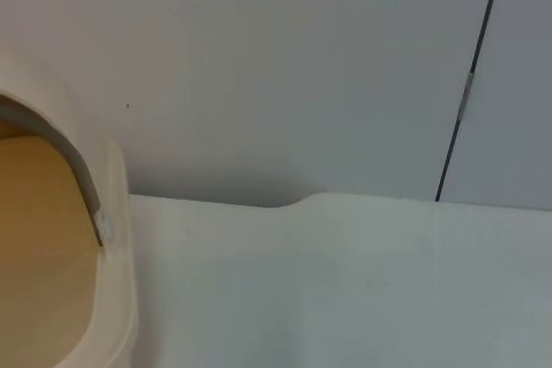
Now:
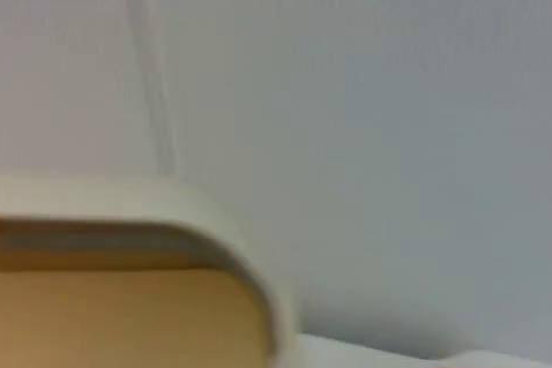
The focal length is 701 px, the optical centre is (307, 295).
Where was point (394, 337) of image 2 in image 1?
[240, 191]
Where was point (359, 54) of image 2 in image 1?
out of view
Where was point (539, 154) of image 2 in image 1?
out of view
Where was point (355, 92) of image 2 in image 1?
out of view
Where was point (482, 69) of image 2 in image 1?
out of view
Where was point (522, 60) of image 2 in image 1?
out of view
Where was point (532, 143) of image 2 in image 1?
out of view
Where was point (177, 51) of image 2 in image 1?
out of view
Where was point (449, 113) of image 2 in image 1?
out of view
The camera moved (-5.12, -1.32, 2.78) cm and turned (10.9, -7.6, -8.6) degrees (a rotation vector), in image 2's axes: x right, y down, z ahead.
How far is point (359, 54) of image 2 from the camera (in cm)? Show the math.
Match in image 1: out of view, so can't triangulate
Depth ≈ 50.8 cm
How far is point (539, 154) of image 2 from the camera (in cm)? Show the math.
Match in image 1: out of view, so can't triangulate
Depth ≈ 51.8 cm
